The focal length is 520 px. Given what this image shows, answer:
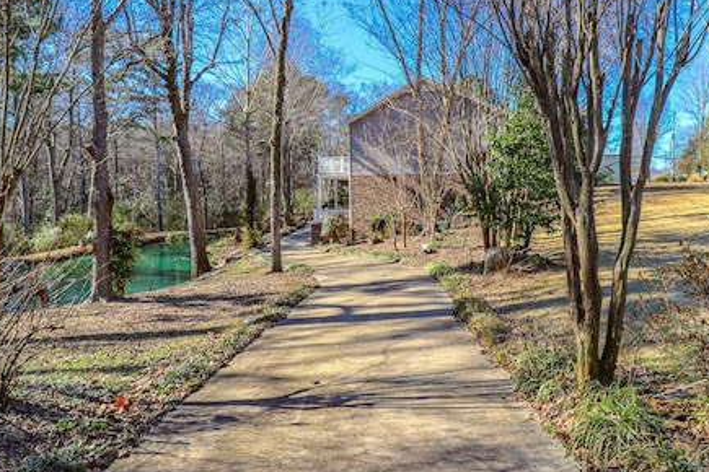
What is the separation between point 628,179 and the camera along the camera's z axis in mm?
3608

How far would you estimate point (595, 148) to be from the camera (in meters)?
3.57

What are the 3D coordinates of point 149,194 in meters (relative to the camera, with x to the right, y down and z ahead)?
(-14.30, -2.92, 36.67)

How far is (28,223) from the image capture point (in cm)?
2582

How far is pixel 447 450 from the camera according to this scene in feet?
10.8

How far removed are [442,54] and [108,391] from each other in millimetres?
10074

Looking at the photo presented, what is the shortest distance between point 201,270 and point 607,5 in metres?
12.8

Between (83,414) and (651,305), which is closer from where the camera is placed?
(83,414)

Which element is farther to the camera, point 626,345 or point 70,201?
point 70,201

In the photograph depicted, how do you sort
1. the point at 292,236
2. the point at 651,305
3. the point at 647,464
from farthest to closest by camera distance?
1. the point at 292,236
2. the point at 651,305
3. the point at 647,464

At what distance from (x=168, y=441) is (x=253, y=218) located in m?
20.1

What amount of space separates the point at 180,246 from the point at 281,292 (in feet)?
63.0

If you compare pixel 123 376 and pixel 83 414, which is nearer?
pixel 83 414

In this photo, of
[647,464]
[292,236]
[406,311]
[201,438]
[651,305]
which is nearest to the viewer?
[647,464]

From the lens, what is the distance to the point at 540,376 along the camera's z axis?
4.24 m

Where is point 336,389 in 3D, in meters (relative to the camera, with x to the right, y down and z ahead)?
(-0.15, 1.31, 4.47)

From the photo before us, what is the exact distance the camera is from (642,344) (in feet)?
15.9

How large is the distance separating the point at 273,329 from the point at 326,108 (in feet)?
90.7

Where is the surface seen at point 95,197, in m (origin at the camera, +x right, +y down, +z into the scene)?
(-4.59, -0.68, 9.34)

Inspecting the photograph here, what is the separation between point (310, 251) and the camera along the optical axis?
18718 mm

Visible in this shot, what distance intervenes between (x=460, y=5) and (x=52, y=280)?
9.07 metres

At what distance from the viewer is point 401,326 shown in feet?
21.5

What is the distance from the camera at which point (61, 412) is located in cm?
392
